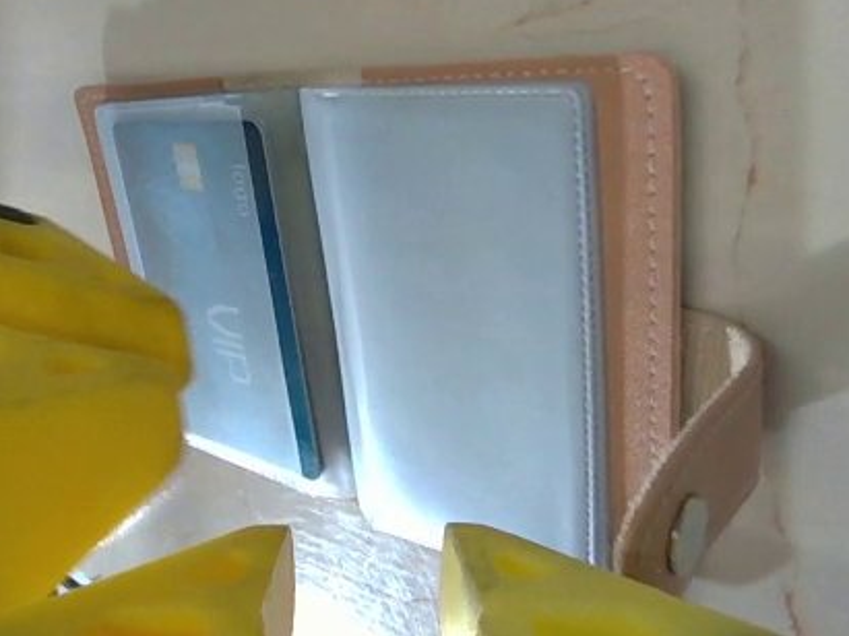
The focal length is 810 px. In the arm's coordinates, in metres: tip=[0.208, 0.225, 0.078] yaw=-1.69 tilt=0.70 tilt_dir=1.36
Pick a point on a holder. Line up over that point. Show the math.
Holder: at (639, 255)
Where the gripper would land: (589, 376)
Error right in the picture ≈ 0.005 m
Error up in the picture ≈ 0.023 m
Picture right, in the arm's axes = (cos(yaw), sin(yaw)) = (cos(-1.69), sin(-1.69)) = (-0.119, -0.993)
Picture up, in the arm's axes = (-sin(yaw), cos(yaw)) = (0.993, -0.119)
Move = error right · picture right + error up · picture up = 0.005 · (-0.119, -0.993) + 0.023 · (0.993, -0.119) = (0.022, -0.008) m
New position = tip + move = (0.208, 0.225) + (0.022, -0.008) = (0.230, 0.217) m
Distance to move = √(0.022² + (-0.008)²) = 0.023 m
Lined up before moving (within 0.02 m)? 0.023 ≥ 0.02, so no
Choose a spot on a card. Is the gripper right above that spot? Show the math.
Card: at (209, 273)
Where the gripper would land: (589, 376)
Error right in the picture ≈ -0.094 m
Error up in the picture ≈ -0.007 m, after correcting for the viewing angle (in raw pixels, the point is above the landing spot)
Picture right, in the arm's axes = (cos(yaw), sin(yaw)) = (cos(-1.69), sin(-1.69)) = (-0.119, -0.993)
Picture up, in the arm's axes = (-sin(yaw), cos(yaw)) = (0.993, -0.119)
Move = error right · picture right + error up · picture up = -0.094 · (-0.119, -0.993) + (-0.007) · (0.993, -0.119) = (0.004, 0.094) m
New position = tip + move = (0.208, 0.225) + (0.004, 0.094) = (0.212, 0.319) m
Distance to move = √(0.004² + 0.094²) = 0.094 m
Lined up (within 0.02 m)? 0.094 ≥ 0.02, so no
